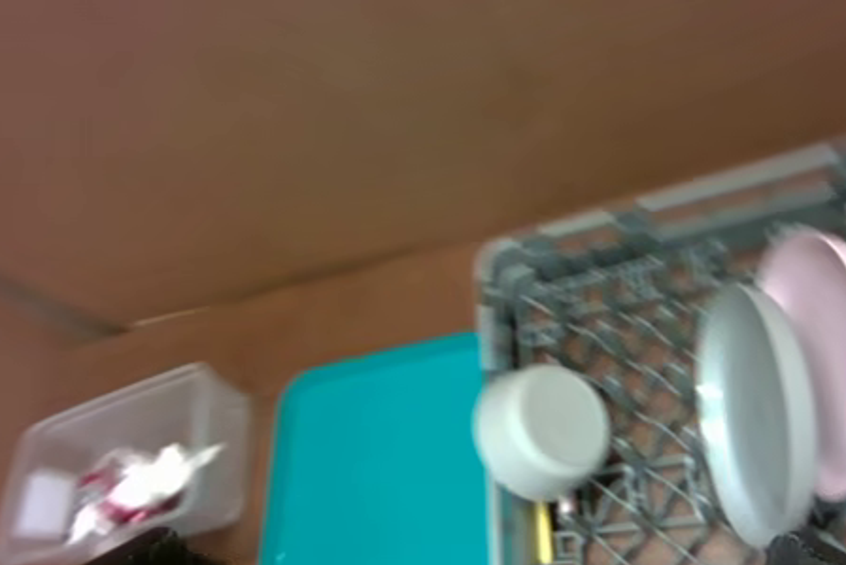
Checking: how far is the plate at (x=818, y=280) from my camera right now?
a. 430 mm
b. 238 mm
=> a. 430 mm
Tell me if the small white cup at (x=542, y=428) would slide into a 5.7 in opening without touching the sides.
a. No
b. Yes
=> b. Yes
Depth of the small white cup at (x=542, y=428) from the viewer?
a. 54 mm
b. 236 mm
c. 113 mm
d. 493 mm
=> d. 493 mm
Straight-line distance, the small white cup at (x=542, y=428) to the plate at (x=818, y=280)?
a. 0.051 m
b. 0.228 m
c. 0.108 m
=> b. 0.228 m
